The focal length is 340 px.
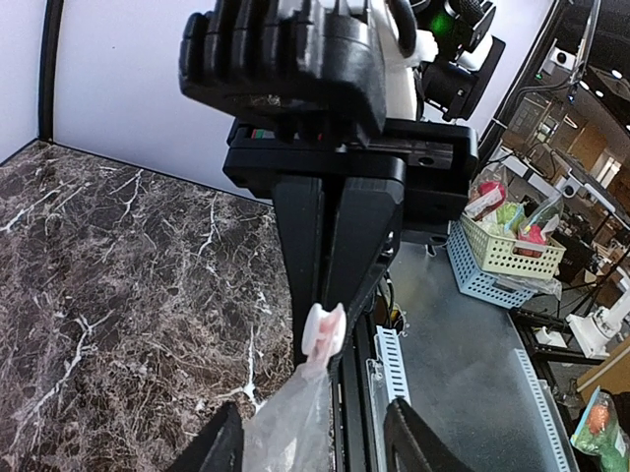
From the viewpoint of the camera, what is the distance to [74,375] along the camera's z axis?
0.303 m

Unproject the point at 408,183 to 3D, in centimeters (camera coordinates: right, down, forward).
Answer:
(4.0, -2.1, 12.9)

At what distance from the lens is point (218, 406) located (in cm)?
35.1

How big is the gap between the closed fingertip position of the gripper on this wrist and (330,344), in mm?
23

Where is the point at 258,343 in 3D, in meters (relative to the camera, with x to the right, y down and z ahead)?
(-0.066, 0.145, 0.444)

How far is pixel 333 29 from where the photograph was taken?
0.044 meters

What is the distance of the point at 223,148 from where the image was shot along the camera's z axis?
702 millimetres

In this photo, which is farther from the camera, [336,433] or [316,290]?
[336,433]

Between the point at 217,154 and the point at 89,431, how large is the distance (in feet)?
1.943

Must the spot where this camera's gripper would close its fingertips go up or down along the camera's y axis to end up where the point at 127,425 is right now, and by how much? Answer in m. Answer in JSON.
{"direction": "down", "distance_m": 0.149}

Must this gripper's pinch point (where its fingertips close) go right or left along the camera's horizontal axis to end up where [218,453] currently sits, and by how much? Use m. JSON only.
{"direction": "left", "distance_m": 0.023}

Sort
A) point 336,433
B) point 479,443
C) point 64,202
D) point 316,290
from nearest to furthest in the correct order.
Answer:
point 316,290 → point 336,433 → point 479,443 → point 64,202

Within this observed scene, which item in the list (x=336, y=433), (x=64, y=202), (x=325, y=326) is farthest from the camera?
(x=64, y=202)

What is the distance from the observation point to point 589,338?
2.252 feet

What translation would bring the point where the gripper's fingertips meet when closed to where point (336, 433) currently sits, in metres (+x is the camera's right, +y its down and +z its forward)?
(0.034, 0.192, 0.282)

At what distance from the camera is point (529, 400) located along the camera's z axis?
1.707ft

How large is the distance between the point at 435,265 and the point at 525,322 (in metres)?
0.288

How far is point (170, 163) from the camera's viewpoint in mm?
719

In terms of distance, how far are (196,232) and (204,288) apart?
12.6cm

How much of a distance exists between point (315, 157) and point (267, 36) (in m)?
0.080

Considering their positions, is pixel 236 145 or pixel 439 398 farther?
pixel 439 398

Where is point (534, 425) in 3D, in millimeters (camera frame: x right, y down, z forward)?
(433, 358, 472)

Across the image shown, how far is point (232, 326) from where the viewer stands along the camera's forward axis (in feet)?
1.475

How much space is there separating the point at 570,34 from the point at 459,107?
473 millimetres

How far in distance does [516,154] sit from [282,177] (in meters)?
0.760

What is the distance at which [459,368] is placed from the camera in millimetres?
533
